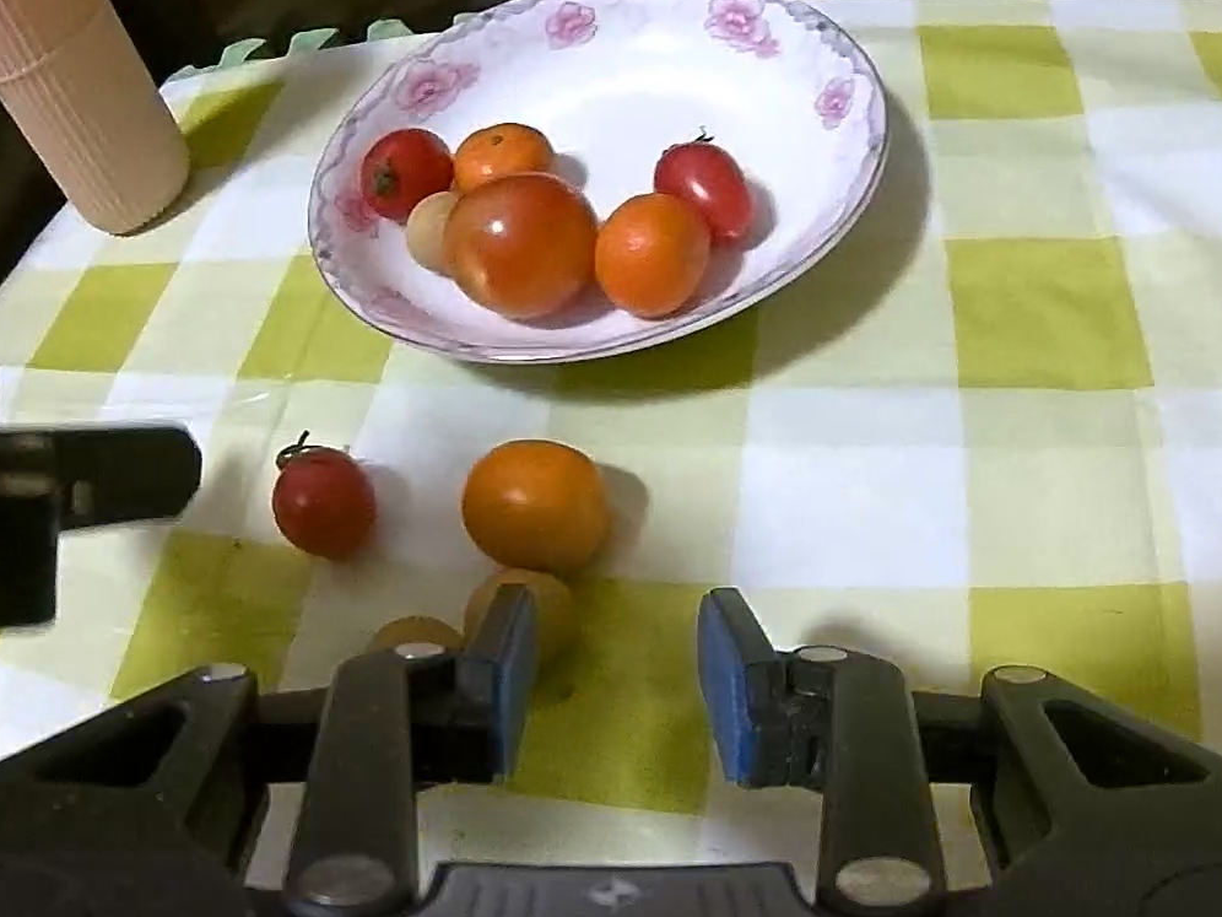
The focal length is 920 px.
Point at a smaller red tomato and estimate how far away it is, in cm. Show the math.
Pixel: (410, 162)
Endpoints: (365, 201), (441, 142)
Size in the image = sqrt((441 - 365)^2 + (201 - 142)^2) = 96 px
Physical size ≈ 3.1 cm
Distance from the camera = focal length * physical size / size in the image = 920 * 3.1 / 96 = 29.7 cm
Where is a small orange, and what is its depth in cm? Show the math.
Pixel: (655, 246)
Endpoints: (623, 308), (678, 199)
Size in the image = sqrt((678 - 623)^2 + (308 - 199)^2) = 122 px
Physical size ≈ 3.3 cm
Distance from the camera = focal length * physical size / size in the image = 920 * 3.3 / 122 = 24.9 cm
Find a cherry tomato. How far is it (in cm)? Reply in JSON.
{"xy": [697, 173], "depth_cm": 25.8}
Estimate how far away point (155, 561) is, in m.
0.251
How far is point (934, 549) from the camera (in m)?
0.209
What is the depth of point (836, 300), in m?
0.260
